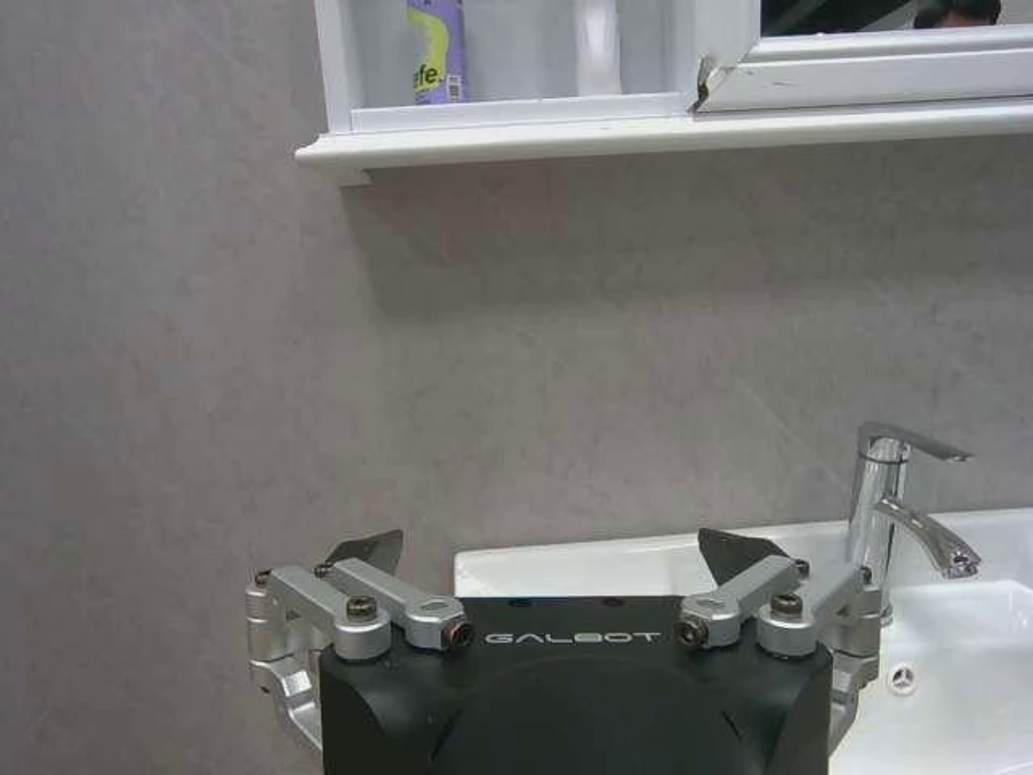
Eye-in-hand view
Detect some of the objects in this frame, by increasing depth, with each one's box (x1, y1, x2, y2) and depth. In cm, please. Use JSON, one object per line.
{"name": "purple spray can", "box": [408, 0, 468, 105], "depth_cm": 49.6}
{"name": "white bottle", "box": [575, 0, 621, 95], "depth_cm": 49.9}
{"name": "chrome faucet", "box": [847, 423, 981, 622], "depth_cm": 55.5}
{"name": "white sink", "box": [455, 510, 1033, 775], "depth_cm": 55.9}

